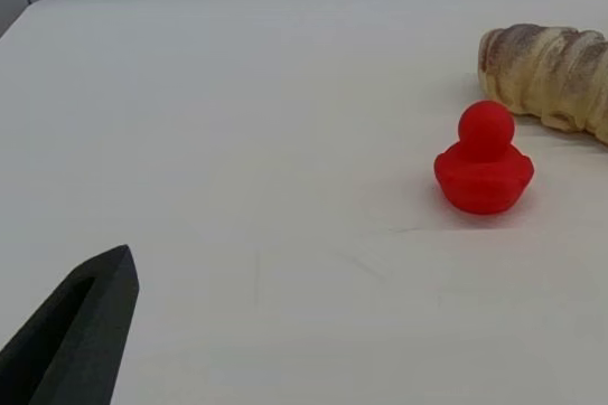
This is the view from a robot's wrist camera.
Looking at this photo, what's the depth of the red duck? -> around 33.1 centimeters
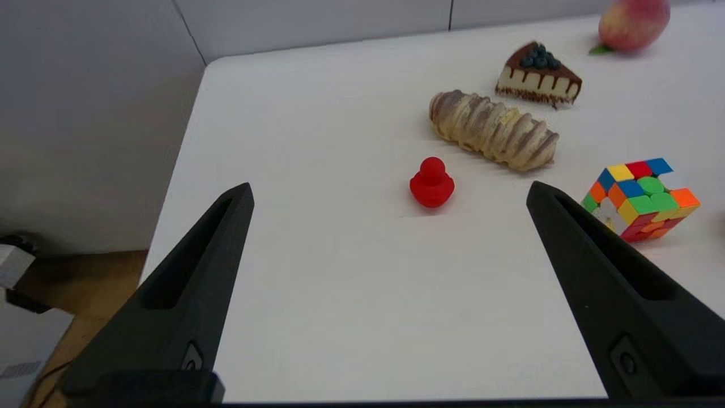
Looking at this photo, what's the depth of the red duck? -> around 37.9 centimeters
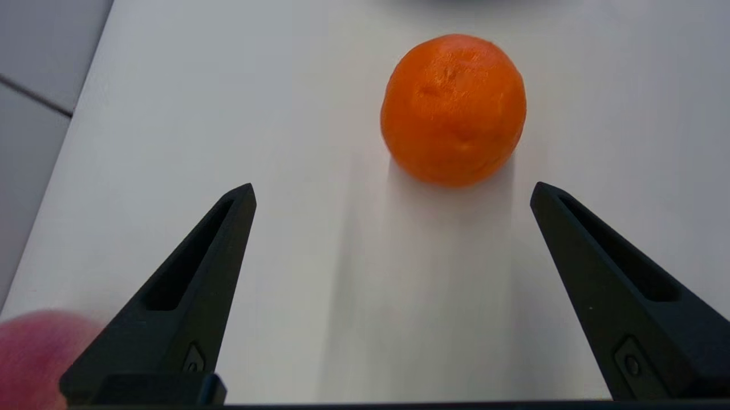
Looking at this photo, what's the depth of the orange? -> around 16.2 centimeters
